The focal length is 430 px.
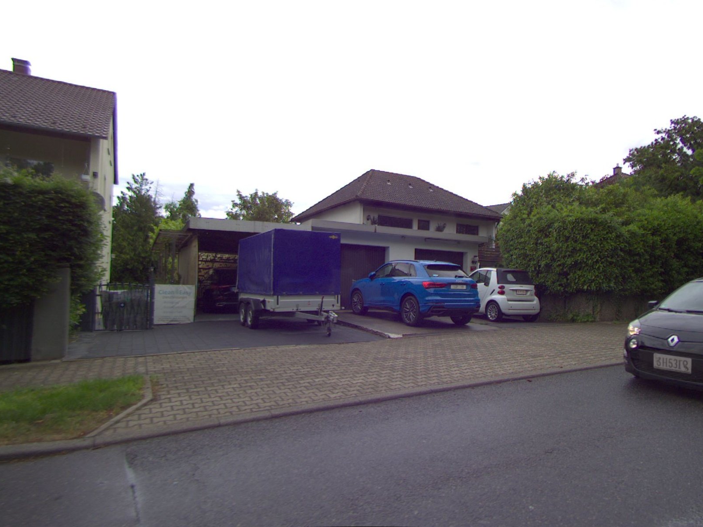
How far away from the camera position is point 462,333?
29.4 ft

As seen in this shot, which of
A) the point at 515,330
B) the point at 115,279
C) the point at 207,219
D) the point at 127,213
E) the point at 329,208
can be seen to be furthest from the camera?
the point at 127,213

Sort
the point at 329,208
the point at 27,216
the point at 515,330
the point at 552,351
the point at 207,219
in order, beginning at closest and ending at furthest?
the point at 27,216 < the point at 552,351 < the point at 515,330 < the point at 207,219 < the point at 329,208

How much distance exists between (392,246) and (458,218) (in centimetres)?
1605

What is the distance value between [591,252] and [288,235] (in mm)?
8517

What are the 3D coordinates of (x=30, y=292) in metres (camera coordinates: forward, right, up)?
(6.30, -4.55, -0.40)

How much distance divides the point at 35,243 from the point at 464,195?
28433mm

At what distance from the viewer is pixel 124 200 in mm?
40779

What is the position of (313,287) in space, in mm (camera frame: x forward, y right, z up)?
(9670, -844, -510)

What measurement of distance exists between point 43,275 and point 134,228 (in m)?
37.1

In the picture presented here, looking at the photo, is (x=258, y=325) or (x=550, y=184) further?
(x=550, y=184)

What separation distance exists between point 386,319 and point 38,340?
694cm

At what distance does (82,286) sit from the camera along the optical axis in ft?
24.2

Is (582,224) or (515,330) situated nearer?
(515,330)

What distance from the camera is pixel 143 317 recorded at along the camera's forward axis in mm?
10683

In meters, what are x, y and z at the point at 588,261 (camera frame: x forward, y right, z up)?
(12.05, 6.73, 0.04)

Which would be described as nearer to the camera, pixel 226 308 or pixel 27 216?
pixel 27 216

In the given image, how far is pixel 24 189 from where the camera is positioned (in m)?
6.31

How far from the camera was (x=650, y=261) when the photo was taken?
1290cm

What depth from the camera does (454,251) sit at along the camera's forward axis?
16.6 meters

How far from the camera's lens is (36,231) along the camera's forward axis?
6.34m

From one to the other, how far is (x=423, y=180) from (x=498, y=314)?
21666 mm

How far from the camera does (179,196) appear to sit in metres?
44.4
